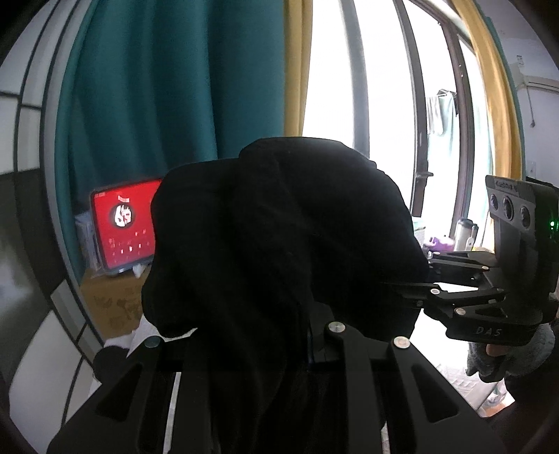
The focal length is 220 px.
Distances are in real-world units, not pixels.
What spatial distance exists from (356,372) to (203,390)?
4.7 centimetres

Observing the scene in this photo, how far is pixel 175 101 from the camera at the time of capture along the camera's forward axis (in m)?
0.328

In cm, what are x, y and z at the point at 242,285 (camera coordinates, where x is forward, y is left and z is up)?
(8.5, 1.4, -2.1)

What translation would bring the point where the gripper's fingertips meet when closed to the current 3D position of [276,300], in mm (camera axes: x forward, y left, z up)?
(-49, 0, 8)

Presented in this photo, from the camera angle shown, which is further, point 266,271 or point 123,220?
point 123,220

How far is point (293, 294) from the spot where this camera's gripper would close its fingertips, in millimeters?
50

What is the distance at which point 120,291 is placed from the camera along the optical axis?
0.830 ft

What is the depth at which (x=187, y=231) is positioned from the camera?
0.286 feet

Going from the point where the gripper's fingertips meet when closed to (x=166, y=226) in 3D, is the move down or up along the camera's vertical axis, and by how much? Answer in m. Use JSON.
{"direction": "up", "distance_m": 0.038}

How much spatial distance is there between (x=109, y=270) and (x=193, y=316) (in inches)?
11.02

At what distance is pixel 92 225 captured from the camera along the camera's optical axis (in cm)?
25.2

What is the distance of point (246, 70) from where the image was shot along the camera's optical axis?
1.047ft

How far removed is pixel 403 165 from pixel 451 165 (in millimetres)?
1237

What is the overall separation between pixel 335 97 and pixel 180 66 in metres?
0.459

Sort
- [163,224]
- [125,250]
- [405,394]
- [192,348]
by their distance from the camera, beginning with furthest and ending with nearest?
[125,250] → [163,224] → [192,348] → [405,394]

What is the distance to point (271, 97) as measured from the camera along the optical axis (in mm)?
350

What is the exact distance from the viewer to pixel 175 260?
0.083 meters

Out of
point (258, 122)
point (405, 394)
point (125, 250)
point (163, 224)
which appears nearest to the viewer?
point (405, 394)

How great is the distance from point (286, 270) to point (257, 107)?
1.217 feet

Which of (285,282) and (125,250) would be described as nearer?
(285,282)

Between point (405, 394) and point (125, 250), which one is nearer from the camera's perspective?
point (405, 394)

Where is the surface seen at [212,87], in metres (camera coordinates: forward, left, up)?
(0.338, 0.128, 0.286)

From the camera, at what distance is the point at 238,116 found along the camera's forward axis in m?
0.363

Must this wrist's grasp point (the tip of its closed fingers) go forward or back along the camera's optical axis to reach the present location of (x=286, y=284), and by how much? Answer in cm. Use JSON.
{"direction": "back", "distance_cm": 4.7}

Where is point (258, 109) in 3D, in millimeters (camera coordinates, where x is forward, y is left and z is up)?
(357, 36, 233)

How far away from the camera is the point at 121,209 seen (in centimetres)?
29.2

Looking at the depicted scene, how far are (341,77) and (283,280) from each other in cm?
71.3
